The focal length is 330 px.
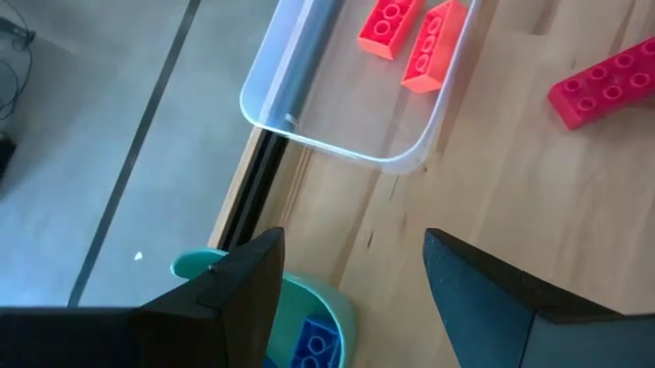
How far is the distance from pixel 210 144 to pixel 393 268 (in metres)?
1.296

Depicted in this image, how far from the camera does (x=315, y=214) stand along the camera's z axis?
29.7 centimetres

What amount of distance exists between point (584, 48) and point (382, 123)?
159 millimetres

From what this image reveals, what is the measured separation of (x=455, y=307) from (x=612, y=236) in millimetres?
204

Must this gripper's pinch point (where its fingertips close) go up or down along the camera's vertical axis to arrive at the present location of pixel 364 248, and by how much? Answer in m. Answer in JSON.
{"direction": "down", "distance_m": 0.032}

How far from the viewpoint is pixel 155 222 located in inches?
57.13

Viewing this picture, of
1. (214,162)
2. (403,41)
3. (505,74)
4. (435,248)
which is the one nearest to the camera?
(435,248)

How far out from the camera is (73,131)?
5.751ft

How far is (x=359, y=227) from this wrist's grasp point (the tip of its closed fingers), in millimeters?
173

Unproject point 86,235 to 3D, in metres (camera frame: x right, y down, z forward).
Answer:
(-1.175, 0.235, 1.586)

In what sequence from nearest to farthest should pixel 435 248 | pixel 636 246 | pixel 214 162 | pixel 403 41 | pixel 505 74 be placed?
pixel 435 248
pixel 636 246
pixel 505 74
pixel 403 41
pixel 214 162

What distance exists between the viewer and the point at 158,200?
1462mm

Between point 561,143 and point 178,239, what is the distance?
143.0 centimetres

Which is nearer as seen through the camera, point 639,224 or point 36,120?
point 639,224

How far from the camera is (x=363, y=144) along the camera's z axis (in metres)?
0.292

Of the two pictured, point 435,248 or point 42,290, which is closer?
point 435,248

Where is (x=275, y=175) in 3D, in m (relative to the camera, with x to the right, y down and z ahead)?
(-0.052, -0.011, 0.319)

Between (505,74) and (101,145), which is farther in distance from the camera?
(101,145)

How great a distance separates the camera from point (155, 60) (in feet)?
5.330

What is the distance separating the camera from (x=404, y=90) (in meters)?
0.287

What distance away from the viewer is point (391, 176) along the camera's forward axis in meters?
0.279

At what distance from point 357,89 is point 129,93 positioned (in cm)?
173.3

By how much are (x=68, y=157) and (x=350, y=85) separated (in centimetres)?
199.8

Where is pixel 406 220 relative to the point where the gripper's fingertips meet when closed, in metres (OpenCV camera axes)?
(0.052, 0.008, 0.159)

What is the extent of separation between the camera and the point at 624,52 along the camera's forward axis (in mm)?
218

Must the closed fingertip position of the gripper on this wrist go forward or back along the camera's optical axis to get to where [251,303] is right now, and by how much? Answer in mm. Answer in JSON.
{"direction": "back", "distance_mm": 40}

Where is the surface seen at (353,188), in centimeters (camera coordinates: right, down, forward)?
(2.1, 0.1, 28.9)
